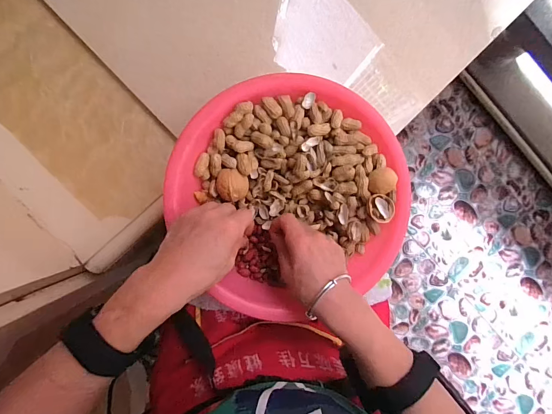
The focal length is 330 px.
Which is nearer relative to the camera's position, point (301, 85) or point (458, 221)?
point (301, 85)

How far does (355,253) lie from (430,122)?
656 mm

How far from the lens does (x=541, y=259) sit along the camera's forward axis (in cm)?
92.8

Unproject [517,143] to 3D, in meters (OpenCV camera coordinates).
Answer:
(0.681, -0.179, 0.905)

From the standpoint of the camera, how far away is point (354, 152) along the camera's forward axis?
0.374 m

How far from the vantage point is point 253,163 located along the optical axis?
14.91 inches

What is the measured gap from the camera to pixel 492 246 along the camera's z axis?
915 millimetres

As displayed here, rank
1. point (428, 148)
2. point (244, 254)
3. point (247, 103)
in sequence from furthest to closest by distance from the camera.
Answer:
point (428, 148)
point (244, 254)
point (247, 103)

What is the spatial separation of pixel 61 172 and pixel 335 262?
0.366 meters

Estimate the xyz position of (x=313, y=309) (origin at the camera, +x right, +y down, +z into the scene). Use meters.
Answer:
(0.037, 0.100, 0.322)

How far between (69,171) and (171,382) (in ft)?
0.974

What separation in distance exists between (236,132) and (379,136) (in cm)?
16.3

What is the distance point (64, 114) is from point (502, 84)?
104.7cm

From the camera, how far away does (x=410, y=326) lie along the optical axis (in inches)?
35.22

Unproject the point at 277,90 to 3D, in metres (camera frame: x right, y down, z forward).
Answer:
(0.002, -0.129, 0.366)

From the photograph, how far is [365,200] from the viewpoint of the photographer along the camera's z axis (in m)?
0.381

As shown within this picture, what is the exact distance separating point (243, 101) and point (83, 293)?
1.038 feet

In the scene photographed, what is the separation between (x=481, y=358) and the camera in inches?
36.16

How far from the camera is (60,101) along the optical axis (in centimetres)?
44.0

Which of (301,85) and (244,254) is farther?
(244,254)

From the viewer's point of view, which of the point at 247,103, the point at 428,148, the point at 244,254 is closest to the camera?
the point at 247,103

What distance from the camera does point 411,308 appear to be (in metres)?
0.894

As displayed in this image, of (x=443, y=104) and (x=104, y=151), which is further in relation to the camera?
(x=443, y=104)
